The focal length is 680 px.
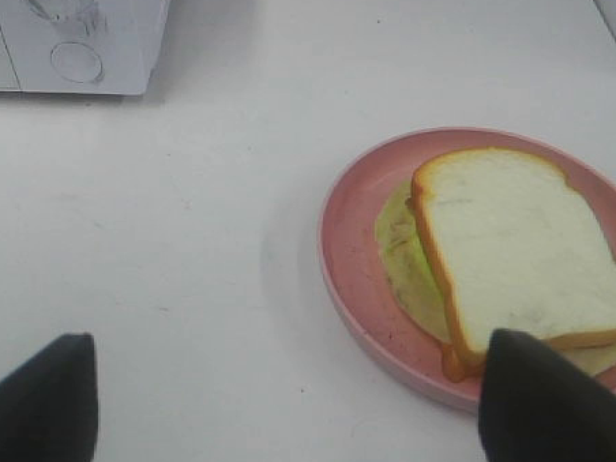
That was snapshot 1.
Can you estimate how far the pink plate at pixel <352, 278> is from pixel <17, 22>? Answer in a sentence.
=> The distance from pixel <17, 22> to the pink plate at pixel <352, 278> is 28.4 cm.
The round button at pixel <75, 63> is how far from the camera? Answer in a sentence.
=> Judging by eye, the round button at pixel <75, 63> is 48.2 cm from the camera.
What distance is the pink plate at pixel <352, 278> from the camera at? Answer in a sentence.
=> The pink plate at pixel <352, 278> has a depth from the camera of 41.8 cm.
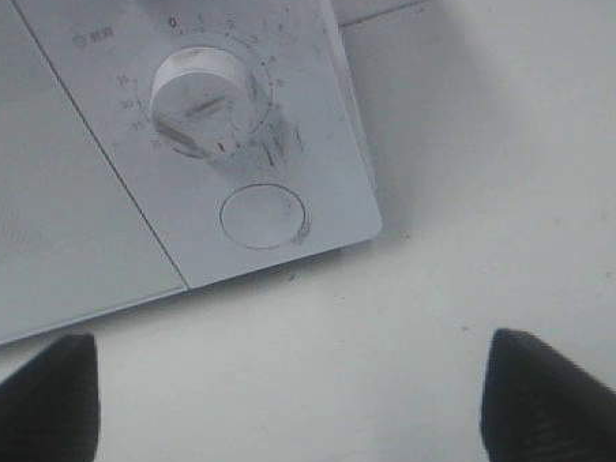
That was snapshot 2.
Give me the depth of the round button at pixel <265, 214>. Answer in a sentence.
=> In camera coordinates, the round button at pixel <265, 214> has a depth of 28.3 cm.
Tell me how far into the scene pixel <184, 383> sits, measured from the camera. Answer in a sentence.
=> From where the picture was taken, pixel <184, 383> is about 29.8 cm away.
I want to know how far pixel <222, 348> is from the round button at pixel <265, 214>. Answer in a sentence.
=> The segment joining pixel <222, 348> and the round button at pixel <265, 214> has a length of 6.6 cm.
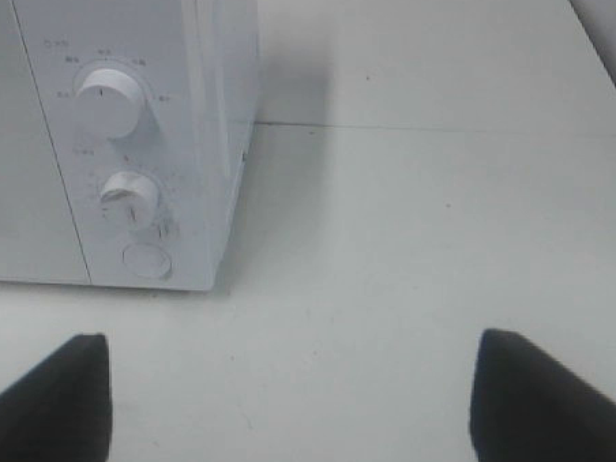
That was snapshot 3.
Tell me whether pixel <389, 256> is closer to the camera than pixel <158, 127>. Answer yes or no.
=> no
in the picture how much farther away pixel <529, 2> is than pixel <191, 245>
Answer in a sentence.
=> From the camera, pixel <529, 2> is more distant than pixel <191, 245> by 43.8 cm.
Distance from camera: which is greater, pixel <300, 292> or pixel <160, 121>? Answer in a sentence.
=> Out of pixel <300, 292> and pixel <160, 121>, the one further from the camera is pixel <300, 292>.
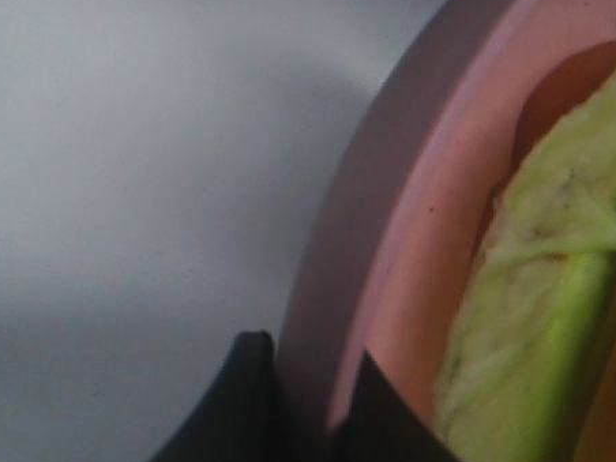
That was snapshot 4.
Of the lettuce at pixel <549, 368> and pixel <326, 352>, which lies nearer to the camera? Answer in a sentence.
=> Between the lettuce at pixel <549, 368> and pixel <326, 352>, the one closer to the camera is pixel <326, 352>.
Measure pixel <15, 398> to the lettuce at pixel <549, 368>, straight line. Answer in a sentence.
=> Going straight from pixel <15, 398> to the lettuce at pixel <549, 368> covers 19.7 cm.
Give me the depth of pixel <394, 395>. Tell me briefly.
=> Measured from the camera, pixel <394, 395> is 9.4 cm away.
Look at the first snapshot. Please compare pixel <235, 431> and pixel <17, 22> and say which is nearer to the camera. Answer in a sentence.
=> Between pixel <235, 431> and pixel <17, 22>, the one closer to the camera is pixel <235, 431>.
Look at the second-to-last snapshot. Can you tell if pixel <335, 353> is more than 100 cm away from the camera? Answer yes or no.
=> no
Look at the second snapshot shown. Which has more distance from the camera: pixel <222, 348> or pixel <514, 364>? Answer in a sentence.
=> As for pixel <514, 364> and pixel <222, 348>, the farther away is pixel <222, 348>.
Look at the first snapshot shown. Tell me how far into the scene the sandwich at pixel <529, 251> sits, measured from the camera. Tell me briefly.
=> The sandwich at pixel <529, 251> sits 38.6 cm from the camera.
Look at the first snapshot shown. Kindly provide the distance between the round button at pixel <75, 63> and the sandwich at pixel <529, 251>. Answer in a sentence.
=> The 3D distance between the round button at pixel <75, 63> and the sandwich at pixel <529, 251> comes to 33.3 cm.
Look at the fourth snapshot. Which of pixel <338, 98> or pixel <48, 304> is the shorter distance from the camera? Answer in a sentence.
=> Comparing how far pixel <338, 98> and pixel <48, 304> are from the camera, the nearer is pixel <48, 304>.
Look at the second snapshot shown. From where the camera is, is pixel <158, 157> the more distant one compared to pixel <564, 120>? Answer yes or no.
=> no
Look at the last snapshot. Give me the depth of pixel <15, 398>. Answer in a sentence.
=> From where the picture was taken, pixel <15, 398> is about 25.0 cm away.
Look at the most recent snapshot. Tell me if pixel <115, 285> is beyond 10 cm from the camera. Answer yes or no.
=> yes
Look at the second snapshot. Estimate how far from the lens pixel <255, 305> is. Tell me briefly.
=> The camera is separated from pixel <255, 305> by 31.7 cm.
